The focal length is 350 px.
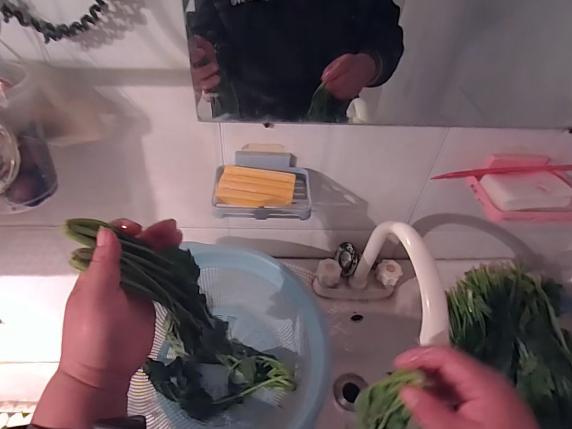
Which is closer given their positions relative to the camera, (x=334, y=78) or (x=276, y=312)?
(x=276, y=312)

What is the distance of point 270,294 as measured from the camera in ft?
1.840

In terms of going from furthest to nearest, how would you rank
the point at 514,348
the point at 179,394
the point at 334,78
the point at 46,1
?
the point at 334,78
the point at 514,348
the point at 179,394
the point at 46,1

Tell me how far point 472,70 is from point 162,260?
3.209ft

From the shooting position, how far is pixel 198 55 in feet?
1.841

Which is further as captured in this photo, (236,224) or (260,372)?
(236,224)

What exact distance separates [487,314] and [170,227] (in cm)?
51.6

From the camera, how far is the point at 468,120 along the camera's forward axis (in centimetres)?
100.8

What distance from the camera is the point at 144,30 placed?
363 millimetres

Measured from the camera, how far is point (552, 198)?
1.533 ft

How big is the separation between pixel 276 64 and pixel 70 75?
0.525 m

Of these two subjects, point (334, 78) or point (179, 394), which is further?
point (334, 78)

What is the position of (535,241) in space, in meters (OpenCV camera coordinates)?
(0.440, 0.048, 0.648)

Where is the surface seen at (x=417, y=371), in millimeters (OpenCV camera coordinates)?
(105, 127, 287)

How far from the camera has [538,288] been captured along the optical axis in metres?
0.567

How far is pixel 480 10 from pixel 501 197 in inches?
25.82

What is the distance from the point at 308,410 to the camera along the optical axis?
1.303 ft

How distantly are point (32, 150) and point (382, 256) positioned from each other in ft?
1.721

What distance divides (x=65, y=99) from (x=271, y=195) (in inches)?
10.47

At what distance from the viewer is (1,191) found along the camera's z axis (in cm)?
36.6

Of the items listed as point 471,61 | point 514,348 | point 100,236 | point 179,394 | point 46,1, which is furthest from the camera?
point 471,61

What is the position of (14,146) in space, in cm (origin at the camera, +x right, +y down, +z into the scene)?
(-29.4, -7.3, 35.4)

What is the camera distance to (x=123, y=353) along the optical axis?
24.8 centimetres
